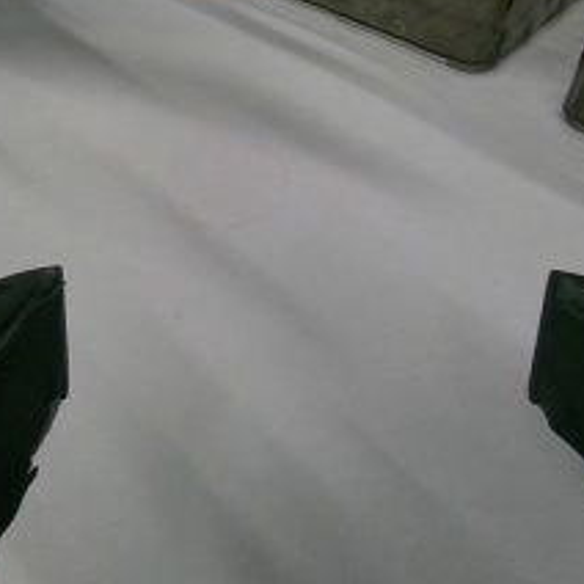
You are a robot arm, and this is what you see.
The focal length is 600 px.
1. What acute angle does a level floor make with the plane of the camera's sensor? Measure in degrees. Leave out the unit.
37
